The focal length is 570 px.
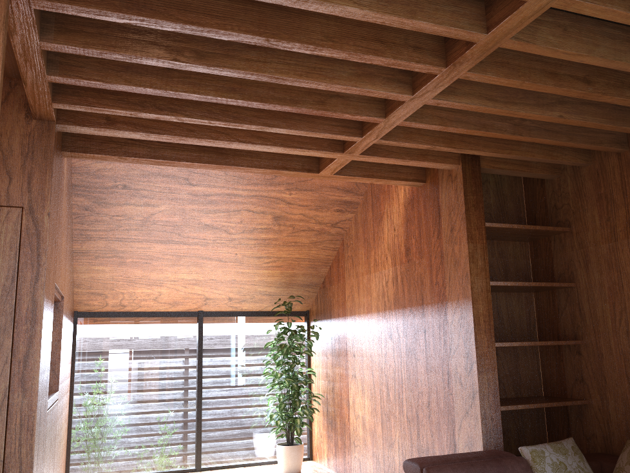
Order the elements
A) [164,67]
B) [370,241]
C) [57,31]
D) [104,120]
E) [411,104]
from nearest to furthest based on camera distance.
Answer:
[57,31] → [164,67] → [411,104] → [104,120] → [370,241]

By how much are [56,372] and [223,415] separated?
2243mm

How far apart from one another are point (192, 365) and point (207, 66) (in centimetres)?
407

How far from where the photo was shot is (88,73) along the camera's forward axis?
7.98 ft

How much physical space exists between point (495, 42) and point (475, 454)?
7.10 ft

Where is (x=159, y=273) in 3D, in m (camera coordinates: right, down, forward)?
(-1.44, 0.34, 5.30)

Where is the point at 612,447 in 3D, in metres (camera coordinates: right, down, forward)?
(1.83, 1.30, 3.49)

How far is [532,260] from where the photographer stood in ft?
13.8

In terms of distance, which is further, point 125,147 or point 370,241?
point 370,241

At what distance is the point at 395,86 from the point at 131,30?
116 cm

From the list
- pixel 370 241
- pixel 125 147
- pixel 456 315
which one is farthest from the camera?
pixel 370 241

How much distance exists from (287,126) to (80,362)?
143 inches

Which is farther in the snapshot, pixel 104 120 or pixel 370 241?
pixel 370 241

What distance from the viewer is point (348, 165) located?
389 centimetres

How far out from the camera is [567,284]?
149 inches

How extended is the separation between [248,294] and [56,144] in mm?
3170

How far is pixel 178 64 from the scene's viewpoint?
7.56ft

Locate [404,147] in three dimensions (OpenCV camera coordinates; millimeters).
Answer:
(558, -558, 3566)

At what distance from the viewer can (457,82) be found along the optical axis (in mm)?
2754

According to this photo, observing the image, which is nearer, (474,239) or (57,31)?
(57,31)

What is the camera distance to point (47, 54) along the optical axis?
7.76 ft

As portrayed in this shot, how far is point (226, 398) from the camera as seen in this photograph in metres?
5.83

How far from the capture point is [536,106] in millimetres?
2904
